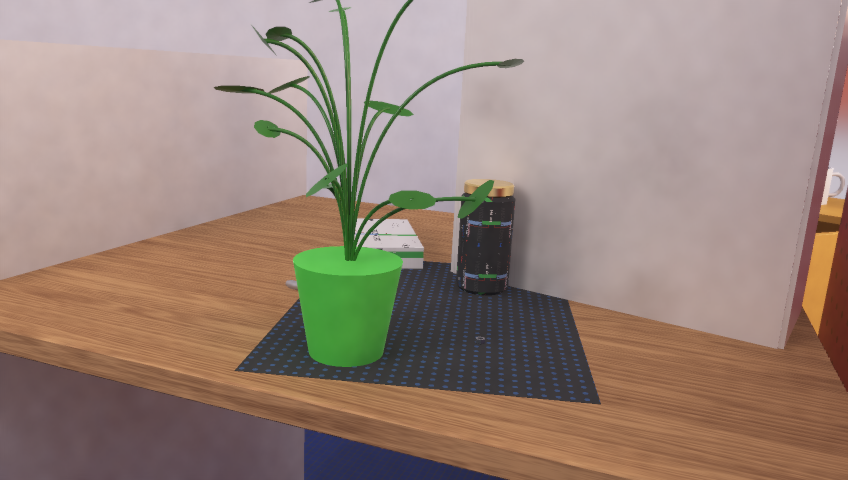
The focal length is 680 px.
what is distance of the jar at (486, 240) to the camera
Measure in cm. Number only.
Answer: 90.3
The jar at (486, 240) to the point at (322, 181), how far? Measure in cm. Number only.
Answer: 33.9
need distance the point at (582, 44) to the point at (504, 105)
Measure in cm. Number only.
Answer: 13.2
Between the point at (201, 23) and the point at (594, 247), which is nearer the lens?
Answer: point at (594, 247)
From this vantage point, how far off is the point at (539, 387)? Measure in cm. Number only.
Answer: 65.9
